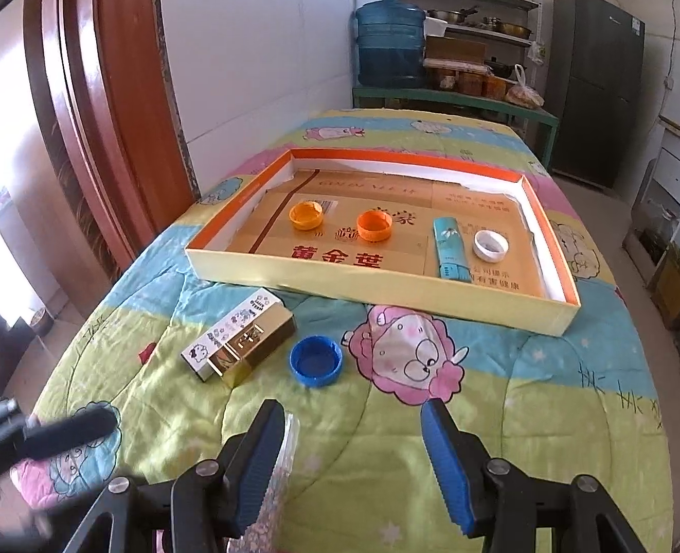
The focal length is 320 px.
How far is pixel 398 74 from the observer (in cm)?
105.8

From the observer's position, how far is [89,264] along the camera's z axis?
45.4 cm

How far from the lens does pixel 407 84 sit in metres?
1.062

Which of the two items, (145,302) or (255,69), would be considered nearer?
(145,302)

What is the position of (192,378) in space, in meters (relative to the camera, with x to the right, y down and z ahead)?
(-0.098, 0.063, 0.183)

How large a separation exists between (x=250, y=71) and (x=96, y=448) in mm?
558

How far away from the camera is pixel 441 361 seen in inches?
7.18

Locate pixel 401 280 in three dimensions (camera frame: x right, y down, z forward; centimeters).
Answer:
(3.9, 0.2, 19.7)

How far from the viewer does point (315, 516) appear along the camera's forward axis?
0.118 metres

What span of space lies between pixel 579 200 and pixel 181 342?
7.034 ft

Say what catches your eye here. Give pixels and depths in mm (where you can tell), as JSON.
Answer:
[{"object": "clear tube", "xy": [269, 500]}, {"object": "shallow cardboard tray", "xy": [562, 314], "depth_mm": 173}, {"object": "blue cap", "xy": [316, 361], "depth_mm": 185}, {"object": "gold box", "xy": [256, 348], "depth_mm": 183}, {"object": "white cap", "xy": [491, 244], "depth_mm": 259}, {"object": "teal packet", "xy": [449, 249], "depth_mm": 241}]

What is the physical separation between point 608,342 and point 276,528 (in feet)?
0.860

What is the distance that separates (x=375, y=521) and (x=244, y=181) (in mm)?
409

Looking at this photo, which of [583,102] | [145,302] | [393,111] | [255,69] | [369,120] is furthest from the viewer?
[583,102]

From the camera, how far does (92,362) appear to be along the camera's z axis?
19.4cm

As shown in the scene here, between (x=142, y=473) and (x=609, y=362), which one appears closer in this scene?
(x=142, y=473)

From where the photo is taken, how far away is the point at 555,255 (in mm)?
219

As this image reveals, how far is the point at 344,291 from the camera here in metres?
0.218
